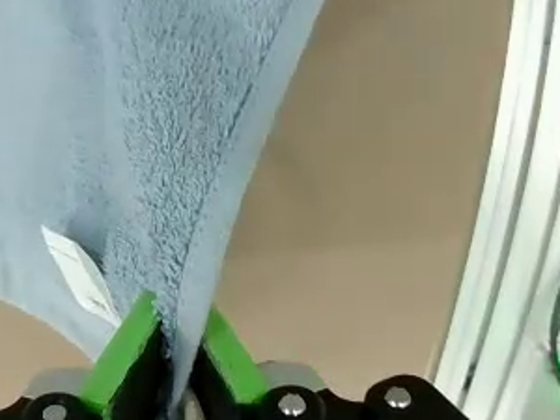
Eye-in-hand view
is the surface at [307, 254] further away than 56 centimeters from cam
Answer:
No.
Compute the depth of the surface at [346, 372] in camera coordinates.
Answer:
32.8 centimeters.
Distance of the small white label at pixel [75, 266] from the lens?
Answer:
29.2 centimeters.
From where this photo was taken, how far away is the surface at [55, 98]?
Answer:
27.6 centimeters.
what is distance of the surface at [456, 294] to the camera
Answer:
31.6 centimeters.
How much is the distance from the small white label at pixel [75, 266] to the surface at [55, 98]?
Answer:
7.6 centimeters.
